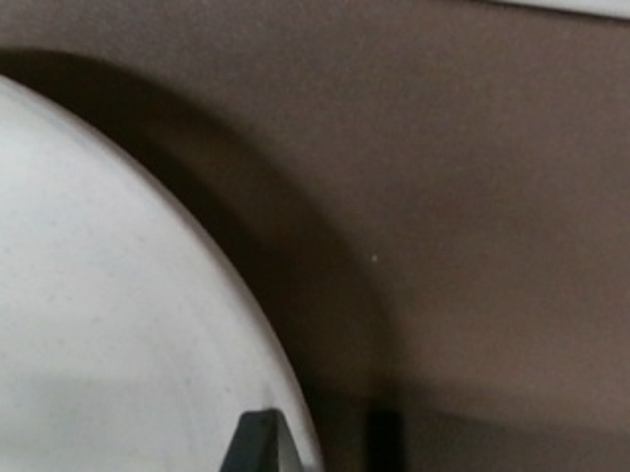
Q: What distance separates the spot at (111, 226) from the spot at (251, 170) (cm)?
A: 3.1 cm
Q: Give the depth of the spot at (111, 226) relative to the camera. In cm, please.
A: 16.0 cm
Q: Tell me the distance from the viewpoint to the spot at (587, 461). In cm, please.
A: 15.0 cm
